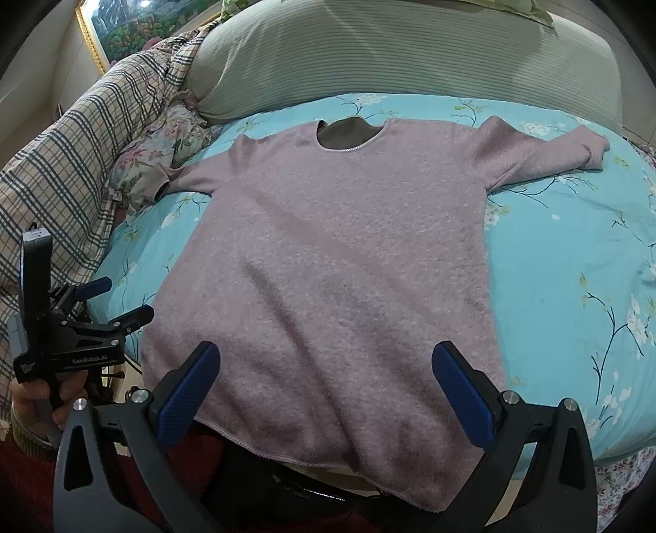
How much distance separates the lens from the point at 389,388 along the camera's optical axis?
14.3cm

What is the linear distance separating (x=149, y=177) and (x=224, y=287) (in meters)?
0.578

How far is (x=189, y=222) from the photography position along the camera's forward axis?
40.9 cm

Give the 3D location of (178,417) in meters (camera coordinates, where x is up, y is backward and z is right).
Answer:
(-0.051, -0.065, -0.051)

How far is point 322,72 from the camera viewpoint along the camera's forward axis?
0.500 meters

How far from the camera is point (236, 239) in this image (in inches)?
10.94

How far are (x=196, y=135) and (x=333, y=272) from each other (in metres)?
0.734

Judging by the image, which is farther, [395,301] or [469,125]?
[469,125]

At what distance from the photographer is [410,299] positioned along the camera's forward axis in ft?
0.584

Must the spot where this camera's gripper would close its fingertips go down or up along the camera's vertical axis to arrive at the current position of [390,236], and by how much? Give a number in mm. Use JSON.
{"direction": "up", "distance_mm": 68}

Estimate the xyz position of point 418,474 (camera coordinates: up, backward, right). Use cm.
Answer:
(-12.0, -10.4, 5.4)

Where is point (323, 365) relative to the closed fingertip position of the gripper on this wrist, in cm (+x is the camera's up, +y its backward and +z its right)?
(-2.8, -3.4, -0.3)

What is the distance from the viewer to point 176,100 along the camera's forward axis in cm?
57.7

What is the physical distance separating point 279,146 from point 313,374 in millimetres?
444

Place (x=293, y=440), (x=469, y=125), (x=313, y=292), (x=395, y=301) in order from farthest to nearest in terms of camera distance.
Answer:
1. (x=469, y=125)
2. (x=313, y=292)
3. (x=395, y=301)
4. (x=293, y=440)

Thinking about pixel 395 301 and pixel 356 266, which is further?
pixel 356 266

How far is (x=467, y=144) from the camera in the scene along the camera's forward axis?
11.35 inches

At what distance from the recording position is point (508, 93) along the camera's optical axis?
1.216 feet

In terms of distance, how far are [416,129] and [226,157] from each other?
422mm

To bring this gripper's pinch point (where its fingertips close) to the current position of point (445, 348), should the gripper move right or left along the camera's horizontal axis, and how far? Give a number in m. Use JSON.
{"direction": "right", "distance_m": 0.052}

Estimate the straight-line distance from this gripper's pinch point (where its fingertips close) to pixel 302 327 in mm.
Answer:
61

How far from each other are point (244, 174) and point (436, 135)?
34.4 centimetres

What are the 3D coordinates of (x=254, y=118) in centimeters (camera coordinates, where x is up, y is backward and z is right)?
(44.3, -61.7, -20.9)

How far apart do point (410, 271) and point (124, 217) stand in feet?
2.557

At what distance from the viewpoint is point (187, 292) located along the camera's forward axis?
0.867ft

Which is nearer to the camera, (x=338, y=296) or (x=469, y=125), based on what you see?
(x=338, y=296)

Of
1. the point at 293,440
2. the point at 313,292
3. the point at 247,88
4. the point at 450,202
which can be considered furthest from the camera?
the point at 247,88
